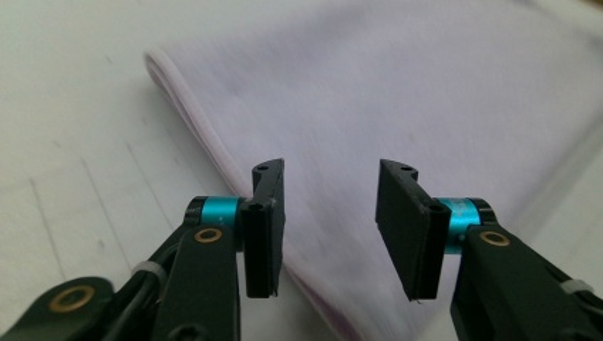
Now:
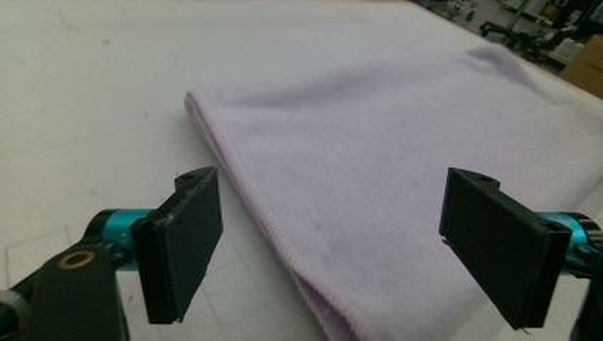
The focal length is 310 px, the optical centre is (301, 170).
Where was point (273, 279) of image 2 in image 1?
hidden
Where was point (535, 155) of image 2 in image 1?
[533, 85]
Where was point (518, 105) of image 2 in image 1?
[521, 32]
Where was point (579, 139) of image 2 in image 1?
[584, 66]
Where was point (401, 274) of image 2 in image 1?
hidden
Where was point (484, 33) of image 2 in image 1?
out of view
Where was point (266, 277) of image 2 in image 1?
hidden
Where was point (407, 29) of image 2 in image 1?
out of view
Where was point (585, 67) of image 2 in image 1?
out of view
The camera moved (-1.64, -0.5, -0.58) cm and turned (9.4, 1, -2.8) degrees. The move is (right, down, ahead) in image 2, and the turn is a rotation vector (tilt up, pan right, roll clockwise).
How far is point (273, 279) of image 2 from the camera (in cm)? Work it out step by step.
Same point in image 1: hidden, so can't triangulate
Depth by eye ≈ 13.7 cm
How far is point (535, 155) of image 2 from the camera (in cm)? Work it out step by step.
Same point in image 1: (533, 85)
Lens distortion: small
Corrected for the turn = (533, 85) rotated by (-9.4, -1, 2.8) degrees = (521, 149)
Shift in x = 521 - 535 = -14 px
Pixels from centre = 521 - 301 = 220 px
Depth = (focal length · move right - pixels from centre · move ahead) / shift = (310 · (-1.64) - 220 · (-0.58)) / (-14) = (-508.4 - (-127.6)) / (-14) = -380.8 / (-14) = 27.2 cm
